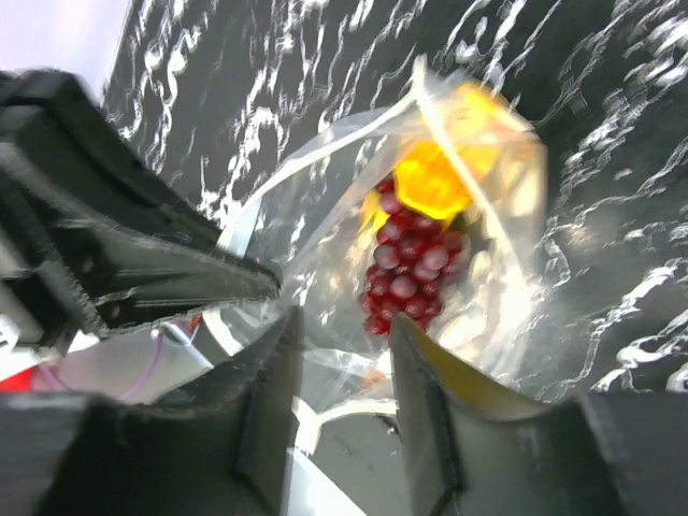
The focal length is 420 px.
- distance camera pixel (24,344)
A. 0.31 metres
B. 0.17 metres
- B.
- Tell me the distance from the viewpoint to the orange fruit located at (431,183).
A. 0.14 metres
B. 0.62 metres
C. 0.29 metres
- C.
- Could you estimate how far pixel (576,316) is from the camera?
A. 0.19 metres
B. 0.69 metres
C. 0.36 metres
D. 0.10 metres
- C.
